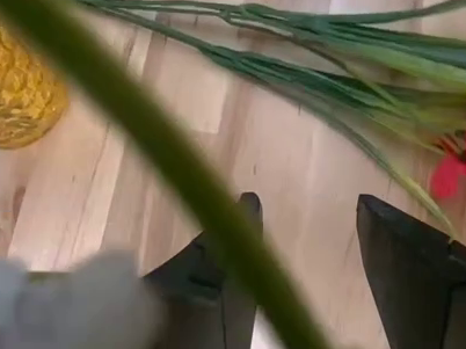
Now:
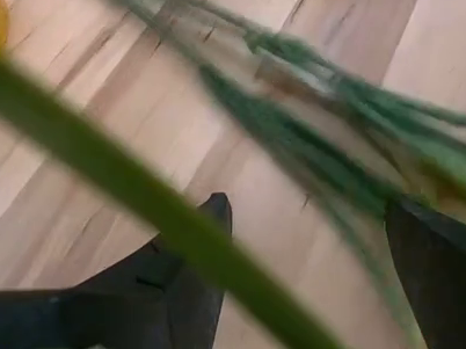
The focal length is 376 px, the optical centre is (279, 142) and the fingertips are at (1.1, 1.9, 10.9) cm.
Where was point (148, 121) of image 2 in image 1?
[178, 94]
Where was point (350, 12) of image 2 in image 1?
out of view
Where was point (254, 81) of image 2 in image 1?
[238, 41]
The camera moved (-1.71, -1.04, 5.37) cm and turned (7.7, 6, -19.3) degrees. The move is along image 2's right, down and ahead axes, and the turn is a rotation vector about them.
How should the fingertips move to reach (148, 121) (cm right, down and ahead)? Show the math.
In image 1: (178, 94)
Lens distortion: small
With the camera's turn undone = (178, 94) rotated by (-7.7, -6, 19.3) degrees = (151, 105)
Shift in y = 105 - 121 = -16 px
Pixels from centre = 105 - 142 = -37 px
Depth = (focal length × move down - pixels from centre × move ahead) / shift = (376 × (-1.04) - (-37) × 5.37) / (-16) = (-391.04 - (-198.69)) / (-16) = -192.35 / (-16) = 12.0 cm
Right of the camera = (x - centre x) × depth / focal length = (148 - 279) × 12.0 / 376 = -4.2 cm
Down from the camera = (y - centre y) × depth / focal length = (121 - 142) × 12.0 / 376 = -0.7 cm
From the fingertips = (right, down, depth) - fingertips = (-4.2, -0.7, 12.0) - (1.1, 1.9, 10.9) = (-5.3, -2.6, 1.1) cm
Would closing now pinch that exact spot? no
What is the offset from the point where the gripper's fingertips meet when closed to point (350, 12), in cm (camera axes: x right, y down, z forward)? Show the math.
In image 1: out of view, so can't triangulate
Depth by eye ≈ 15.5 cm
Right of the camera = (x - centre x) × depth / focal length = (350 - 279) × 15.5 / 376 = 2.9 cm
Down from the camera = (y - centre y) × depth / focal length = (12 - 142) × 15.5 / 376 = -5.4 cm
From the fingertips = (right, down, depth) - fingertips = (2.9, -5.4, 15.5) - (1.1, 1.9, 10.9) = (1.8, -7.3, 4.6) cm
Would closing now pinch that exact spot? no
